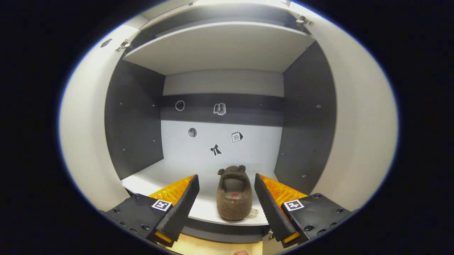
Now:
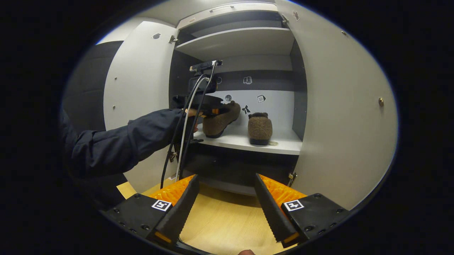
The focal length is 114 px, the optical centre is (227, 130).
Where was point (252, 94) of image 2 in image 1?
[225, 130]
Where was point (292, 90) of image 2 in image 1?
[280, 126]
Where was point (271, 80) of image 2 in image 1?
[253, 111]
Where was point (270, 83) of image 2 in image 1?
[251, 115]
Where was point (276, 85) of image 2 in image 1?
[259, 118]
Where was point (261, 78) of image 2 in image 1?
[239, 107]
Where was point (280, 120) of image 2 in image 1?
[259, 166]
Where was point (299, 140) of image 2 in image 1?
hidden
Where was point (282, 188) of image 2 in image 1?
on the gripper
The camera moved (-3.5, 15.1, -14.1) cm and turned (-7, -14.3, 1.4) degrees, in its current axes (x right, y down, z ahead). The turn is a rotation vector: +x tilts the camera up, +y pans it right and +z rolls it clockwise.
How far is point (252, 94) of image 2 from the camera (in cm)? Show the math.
Match in image 1: (225, 130)
Lens distortion: too large to triangulate
Depth by eye ≈ 53.0 cm
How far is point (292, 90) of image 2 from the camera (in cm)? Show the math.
Match in image 1: (280, 126)
Lens distortion: too large to triangulate
Depth by eye ≈ 44.9 cm
